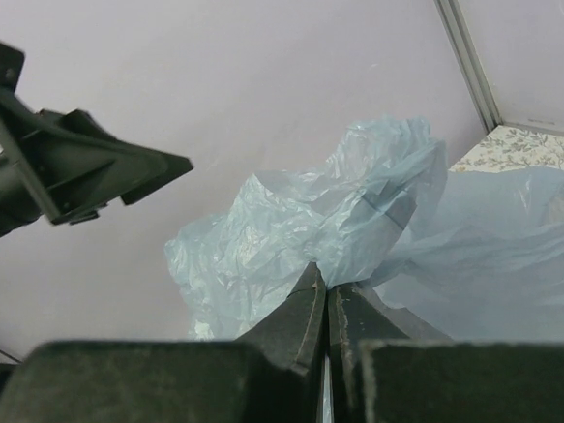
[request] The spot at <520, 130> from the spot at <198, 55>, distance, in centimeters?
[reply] 65.3 centimeters
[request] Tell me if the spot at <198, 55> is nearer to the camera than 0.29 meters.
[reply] nope
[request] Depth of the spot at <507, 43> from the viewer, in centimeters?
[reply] 74.1 centimeters
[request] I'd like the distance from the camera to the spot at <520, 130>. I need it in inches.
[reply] 32.6 inches
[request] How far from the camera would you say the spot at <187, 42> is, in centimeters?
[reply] 68.4 centimeters
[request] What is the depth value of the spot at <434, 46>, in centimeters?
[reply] 82.7 centimeters
